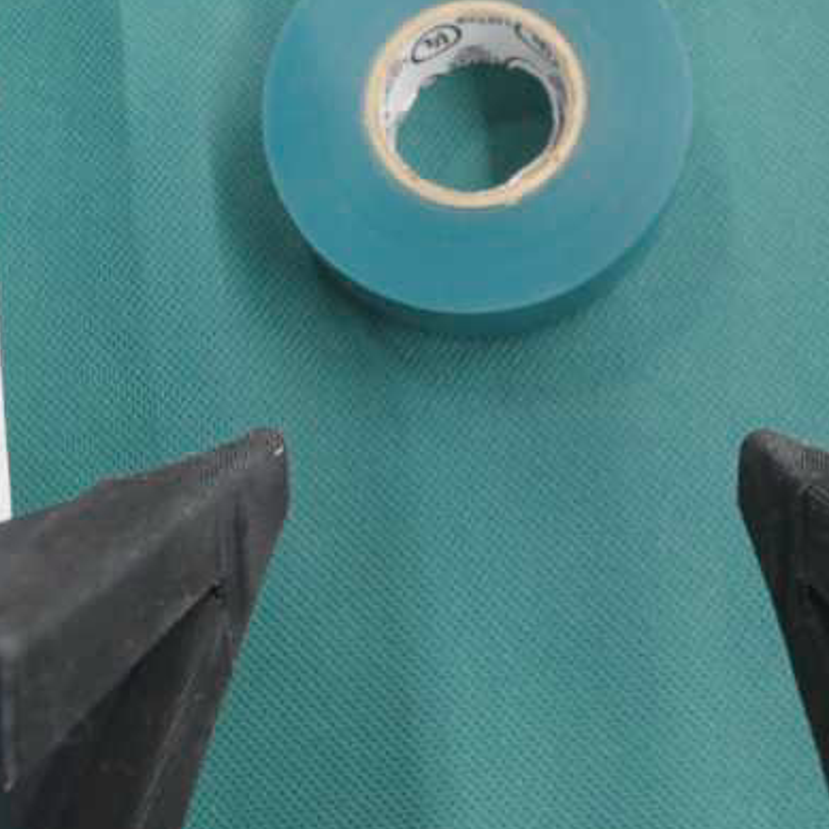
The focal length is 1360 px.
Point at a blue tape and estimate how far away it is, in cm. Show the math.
Pixel: (457, 269)
Edges: (299, 2), (650, 225)
Apparent span = √((650 − 299)² + (225 − 2)²) = 416 px
True span ≈ 7.2 cm
Depth = focal length × true span / apparent span = 1360 × 7.2 / 416 = 23.5 cm
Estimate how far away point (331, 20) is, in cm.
23.2
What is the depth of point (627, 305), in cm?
23.7
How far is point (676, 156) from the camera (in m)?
0.223
